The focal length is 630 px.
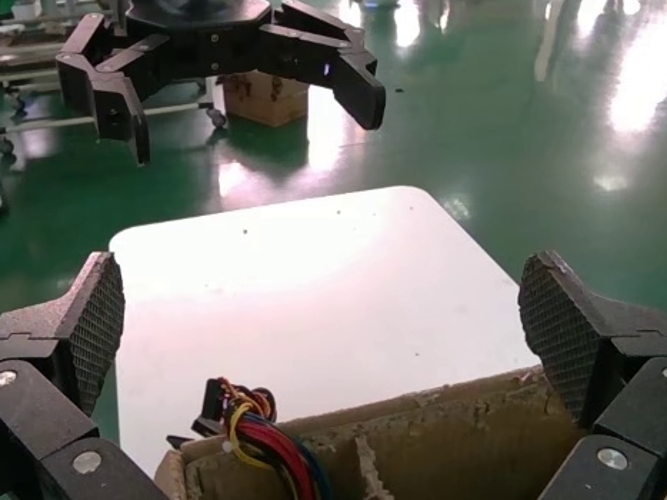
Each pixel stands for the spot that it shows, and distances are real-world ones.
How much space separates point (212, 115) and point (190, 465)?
110.93 inches

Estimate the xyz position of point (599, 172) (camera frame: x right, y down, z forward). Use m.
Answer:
(1.054, -0.313, 2.582)

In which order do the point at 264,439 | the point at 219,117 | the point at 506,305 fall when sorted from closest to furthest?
1. the point at 264,439
2. the point at 506,305
3. the point at 219,117

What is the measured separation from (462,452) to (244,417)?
0.149 meters

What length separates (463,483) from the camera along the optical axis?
0.422 metres

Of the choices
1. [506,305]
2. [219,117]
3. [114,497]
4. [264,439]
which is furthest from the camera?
[219,117]

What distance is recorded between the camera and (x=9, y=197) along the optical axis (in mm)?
2380

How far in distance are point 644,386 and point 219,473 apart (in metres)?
0.300

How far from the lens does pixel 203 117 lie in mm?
3046

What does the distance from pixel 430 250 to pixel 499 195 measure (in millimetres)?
1535

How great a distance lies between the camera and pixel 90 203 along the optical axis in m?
2.366

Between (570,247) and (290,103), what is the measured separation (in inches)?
57.78

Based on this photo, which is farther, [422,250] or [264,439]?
[422,250]

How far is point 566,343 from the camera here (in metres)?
0.130

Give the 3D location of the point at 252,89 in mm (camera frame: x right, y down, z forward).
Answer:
(-395, -771, 2950)

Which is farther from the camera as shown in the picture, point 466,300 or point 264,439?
point 466,300

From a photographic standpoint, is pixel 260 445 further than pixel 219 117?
No

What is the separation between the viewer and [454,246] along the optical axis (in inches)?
39.48

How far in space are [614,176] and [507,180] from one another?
0.426 meters

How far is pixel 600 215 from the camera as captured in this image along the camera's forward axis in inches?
91.43

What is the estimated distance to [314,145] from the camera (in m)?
2.781

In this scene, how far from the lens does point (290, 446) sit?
35.7 cm

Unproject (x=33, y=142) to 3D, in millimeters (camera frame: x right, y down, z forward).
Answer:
(-1417, -509, 2808)
